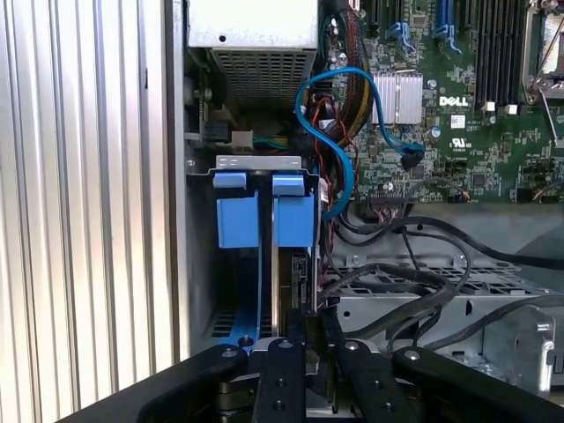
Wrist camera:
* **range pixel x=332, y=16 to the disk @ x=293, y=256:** 18 cm
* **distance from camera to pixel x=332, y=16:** 25 cm
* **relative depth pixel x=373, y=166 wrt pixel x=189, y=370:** 22 cm
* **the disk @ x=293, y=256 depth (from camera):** 19 cm
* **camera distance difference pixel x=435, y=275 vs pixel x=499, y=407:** 21 cm
